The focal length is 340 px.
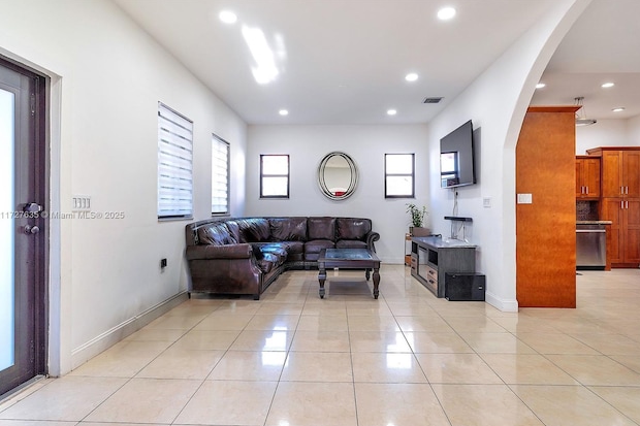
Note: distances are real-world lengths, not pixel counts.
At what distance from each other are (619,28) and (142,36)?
4557 mm

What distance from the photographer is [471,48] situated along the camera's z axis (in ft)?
12.2

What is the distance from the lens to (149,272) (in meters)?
3.43

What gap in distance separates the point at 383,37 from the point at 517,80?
4.73 feet

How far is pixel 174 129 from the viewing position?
4.02 metres

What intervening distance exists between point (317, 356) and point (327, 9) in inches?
114

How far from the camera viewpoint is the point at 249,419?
181 centimetres

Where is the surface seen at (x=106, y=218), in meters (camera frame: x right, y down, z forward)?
(-1.74, 0.04, 2.80)

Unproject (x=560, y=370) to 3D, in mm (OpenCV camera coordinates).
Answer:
(1658, 1091, 2342)

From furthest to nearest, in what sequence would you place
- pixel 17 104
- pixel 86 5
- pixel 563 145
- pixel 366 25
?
pixel 563 145 > pixel 366 25 > pixel 86 5 > pixel 17 104

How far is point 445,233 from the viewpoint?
19.5ft

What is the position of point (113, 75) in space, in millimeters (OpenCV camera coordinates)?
(-1735, -1151, 2889)

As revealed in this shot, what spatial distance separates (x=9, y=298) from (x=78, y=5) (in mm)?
2061

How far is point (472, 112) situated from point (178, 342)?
4.51 metres

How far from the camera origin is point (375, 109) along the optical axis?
20.0 ft

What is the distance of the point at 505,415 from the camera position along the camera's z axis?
72.1 inches

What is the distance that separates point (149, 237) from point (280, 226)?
353 centimetres

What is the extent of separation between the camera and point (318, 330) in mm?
3185

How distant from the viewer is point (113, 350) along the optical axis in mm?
2742

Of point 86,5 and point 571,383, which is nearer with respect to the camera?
point 571,383

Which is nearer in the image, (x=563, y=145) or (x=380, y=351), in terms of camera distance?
(x=380, y=351)

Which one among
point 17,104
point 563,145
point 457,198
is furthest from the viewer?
point 457,198

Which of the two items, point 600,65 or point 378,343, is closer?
point 378,343
